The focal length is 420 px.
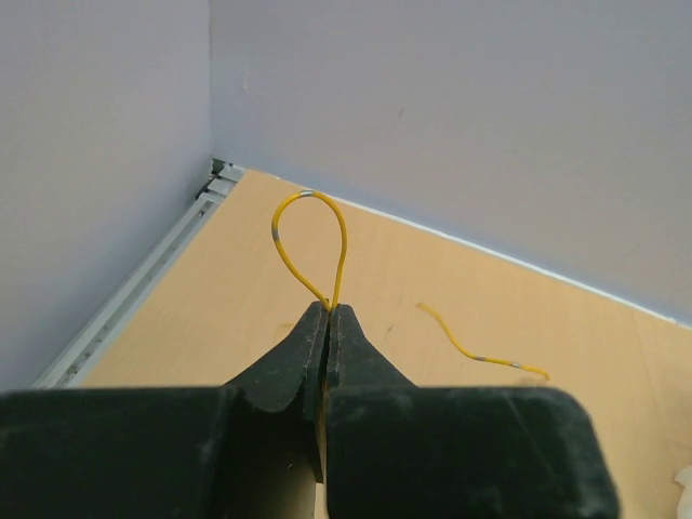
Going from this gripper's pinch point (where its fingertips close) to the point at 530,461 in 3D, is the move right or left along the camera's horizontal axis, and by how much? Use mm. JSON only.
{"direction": "right", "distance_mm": 19}

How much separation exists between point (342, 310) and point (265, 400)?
68 mm

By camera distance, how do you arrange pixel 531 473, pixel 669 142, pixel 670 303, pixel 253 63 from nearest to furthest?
pixel 531 473
pixel 669 142
pixel 253 63
pixel 670 303

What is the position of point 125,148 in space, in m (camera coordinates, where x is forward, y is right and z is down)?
(0.367, -0.195, -0.102)

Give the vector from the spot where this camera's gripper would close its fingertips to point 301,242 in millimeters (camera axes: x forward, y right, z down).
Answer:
(317, -47, -41)

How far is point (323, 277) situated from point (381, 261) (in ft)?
0.238

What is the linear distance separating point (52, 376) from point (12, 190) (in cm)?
15.1

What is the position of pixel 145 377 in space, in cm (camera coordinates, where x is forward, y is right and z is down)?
(33.4, -16.2, 8.9)

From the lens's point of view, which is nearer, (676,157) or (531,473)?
(531,473)

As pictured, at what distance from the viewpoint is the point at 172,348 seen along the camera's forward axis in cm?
35.5

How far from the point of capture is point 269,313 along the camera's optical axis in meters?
0.400

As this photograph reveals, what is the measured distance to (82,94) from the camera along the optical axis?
0.299m

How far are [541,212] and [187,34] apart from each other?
41.3cm

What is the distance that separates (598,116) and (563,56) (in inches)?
2.68

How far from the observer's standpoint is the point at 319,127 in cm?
48.2

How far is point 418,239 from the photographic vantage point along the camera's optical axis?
0.511 m

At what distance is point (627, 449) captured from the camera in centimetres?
38.7

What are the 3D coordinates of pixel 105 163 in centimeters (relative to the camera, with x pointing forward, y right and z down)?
(34.7, -20.2, -8.4)

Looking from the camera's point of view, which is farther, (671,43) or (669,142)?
(669,142)

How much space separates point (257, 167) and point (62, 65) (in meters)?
0.278

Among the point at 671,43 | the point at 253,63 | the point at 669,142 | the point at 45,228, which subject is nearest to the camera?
the point at 45,228

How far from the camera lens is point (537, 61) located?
377mm

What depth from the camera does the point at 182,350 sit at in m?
0.355

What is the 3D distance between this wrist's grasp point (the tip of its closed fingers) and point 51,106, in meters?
0.259

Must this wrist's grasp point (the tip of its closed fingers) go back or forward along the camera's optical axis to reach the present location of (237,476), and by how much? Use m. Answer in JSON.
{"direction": "back", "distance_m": 0.109}

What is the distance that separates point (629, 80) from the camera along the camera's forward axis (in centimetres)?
36.8
